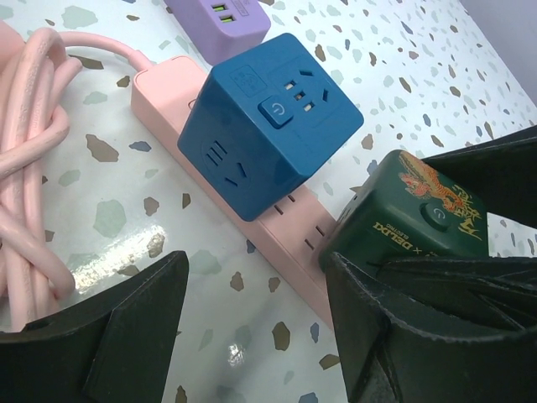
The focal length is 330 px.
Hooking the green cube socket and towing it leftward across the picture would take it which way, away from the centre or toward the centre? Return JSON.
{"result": "toward the centre"}
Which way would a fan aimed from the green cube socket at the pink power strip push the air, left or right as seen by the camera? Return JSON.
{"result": "left"}
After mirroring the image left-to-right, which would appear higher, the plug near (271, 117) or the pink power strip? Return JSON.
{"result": "the plug"}
